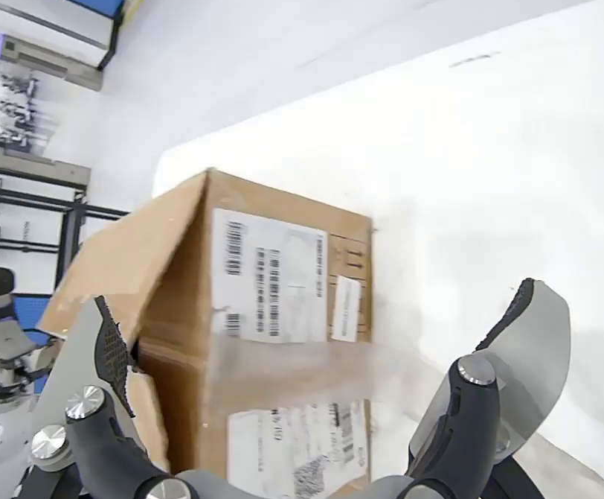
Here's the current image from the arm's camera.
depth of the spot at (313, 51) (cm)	148.0
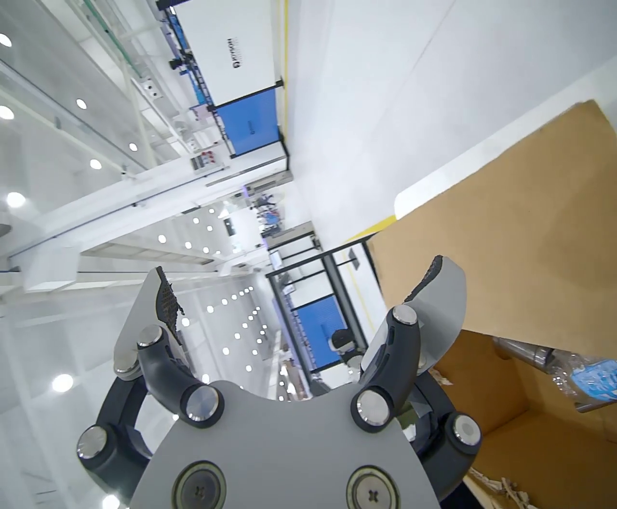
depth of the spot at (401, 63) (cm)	110.0
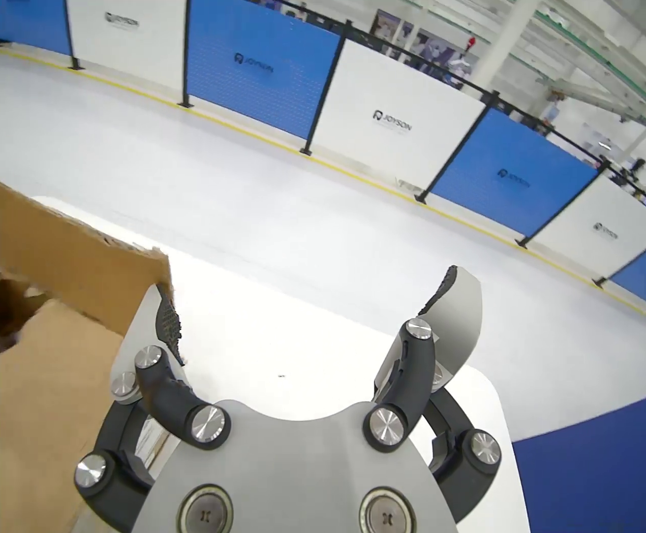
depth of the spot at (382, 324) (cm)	140.1
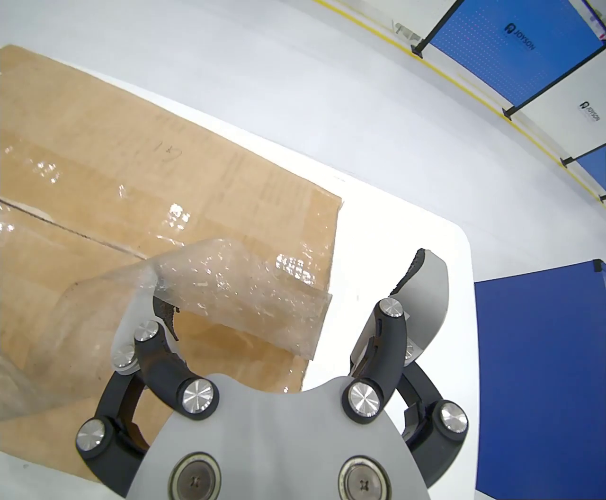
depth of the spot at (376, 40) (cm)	188.2
